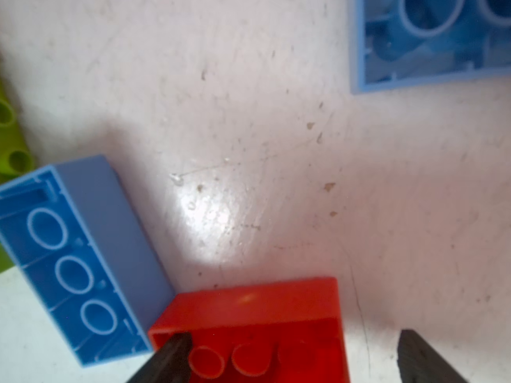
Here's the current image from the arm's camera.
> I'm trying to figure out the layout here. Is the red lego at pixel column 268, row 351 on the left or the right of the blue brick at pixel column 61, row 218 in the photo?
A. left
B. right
B. right
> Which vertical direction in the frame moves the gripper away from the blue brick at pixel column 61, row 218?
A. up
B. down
B. down
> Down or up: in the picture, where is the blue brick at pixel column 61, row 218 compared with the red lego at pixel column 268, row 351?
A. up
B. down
A. up
